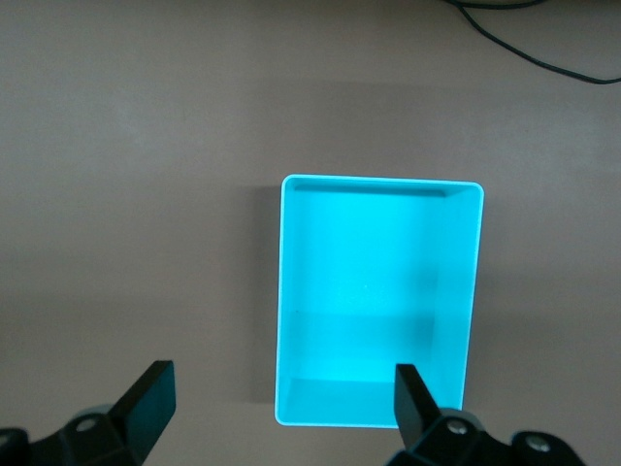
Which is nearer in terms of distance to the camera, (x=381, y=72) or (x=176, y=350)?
(x=381, y=72)

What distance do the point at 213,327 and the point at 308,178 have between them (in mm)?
280

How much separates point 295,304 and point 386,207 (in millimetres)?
198

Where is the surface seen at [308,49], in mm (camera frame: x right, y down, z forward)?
(-7, -261, 525)

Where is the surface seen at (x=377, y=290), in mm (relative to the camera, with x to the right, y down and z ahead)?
(97, 84, 563)

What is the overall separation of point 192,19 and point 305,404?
0.558 meters

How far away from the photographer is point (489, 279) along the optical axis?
22.18 inches

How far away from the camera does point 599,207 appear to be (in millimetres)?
552

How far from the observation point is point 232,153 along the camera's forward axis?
0.541m

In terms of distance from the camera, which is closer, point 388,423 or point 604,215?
point 388,423

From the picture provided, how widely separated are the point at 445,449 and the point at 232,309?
0.500 meters

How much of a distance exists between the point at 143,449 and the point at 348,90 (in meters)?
0.505

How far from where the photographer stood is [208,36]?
0.522 m

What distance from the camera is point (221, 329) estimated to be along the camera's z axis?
57.0 cm

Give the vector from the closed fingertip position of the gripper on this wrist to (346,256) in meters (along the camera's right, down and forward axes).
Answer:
(0.061, -0.027, 0.393)

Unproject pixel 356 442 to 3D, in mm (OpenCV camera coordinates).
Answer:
(69, 329, 591)

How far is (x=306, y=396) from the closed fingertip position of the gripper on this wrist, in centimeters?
41.2

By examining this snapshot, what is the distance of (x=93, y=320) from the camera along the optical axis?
56.8cm

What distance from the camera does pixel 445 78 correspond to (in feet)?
1.740

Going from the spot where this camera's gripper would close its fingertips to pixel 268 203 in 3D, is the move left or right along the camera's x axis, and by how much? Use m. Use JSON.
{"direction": "left", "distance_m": 0.054}

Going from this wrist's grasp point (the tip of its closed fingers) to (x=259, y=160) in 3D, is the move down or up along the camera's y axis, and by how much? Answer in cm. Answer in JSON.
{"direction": "up", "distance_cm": 16.6}

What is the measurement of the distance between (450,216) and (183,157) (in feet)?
1.276

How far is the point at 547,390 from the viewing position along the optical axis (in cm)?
58.3

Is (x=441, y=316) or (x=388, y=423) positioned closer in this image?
(x=388, y=423)

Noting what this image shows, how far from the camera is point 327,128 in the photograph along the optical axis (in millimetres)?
538
